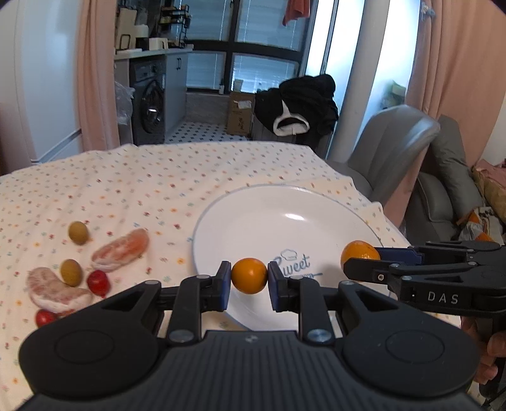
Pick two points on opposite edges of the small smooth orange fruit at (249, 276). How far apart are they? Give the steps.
Real span ≈ 2.2 cm
Edge pixels: (249, 257), (249, 294)
Apparent span = 294 - 257 = 37 px
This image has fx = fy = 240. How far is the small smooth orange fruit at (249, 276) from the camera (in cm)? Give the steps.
Depth = focal length * real span / apparent span = 240 * 2.2 / 37 = 14.3 cm
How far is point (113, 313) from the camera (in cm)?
6.3
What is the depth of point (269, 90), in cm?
109.9
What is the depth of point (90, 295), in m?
0.17
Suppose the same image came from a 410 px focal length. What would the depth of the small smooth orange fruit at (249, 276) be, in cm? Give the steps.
Depth = focal length * real span / apparent span = 410 * 2.2 / 37 = 24.4 cm
